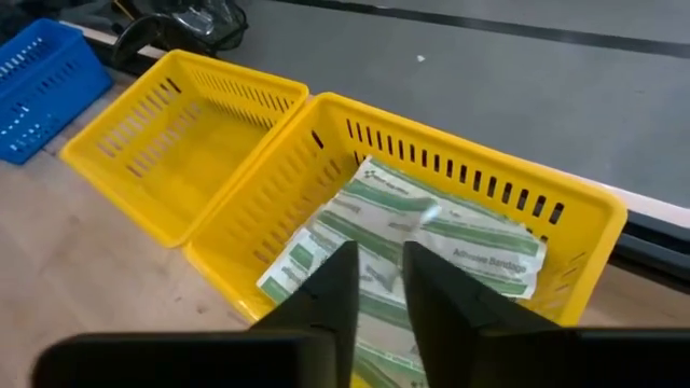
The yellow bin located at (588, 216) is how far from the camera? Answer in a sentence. The estimated depth of the yellow bin located at (588, 216) from the camera is 132mm.
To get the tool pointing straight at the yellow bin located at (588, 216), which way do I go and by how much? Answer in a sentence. In the wrist camera view, aligning the jaws with the yellow bin located at (588, 216) takes a move of 79mm to the right and 1mm up.
